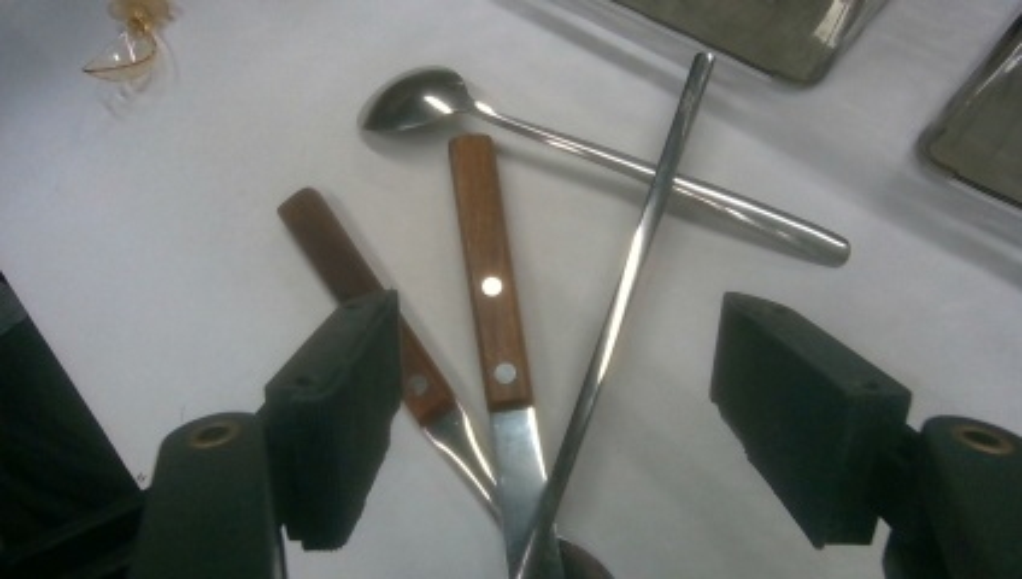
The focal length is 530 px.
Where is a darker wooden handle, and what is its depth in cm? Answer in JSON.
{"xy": [473, 160], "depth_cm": 18.0}
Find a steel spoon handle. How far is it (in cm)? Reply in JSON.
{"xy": [811, 240], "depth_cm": 16.1}
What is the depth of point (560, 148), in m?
0.19
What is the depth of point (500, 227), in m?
0.17
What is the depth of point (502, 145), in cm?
19.4
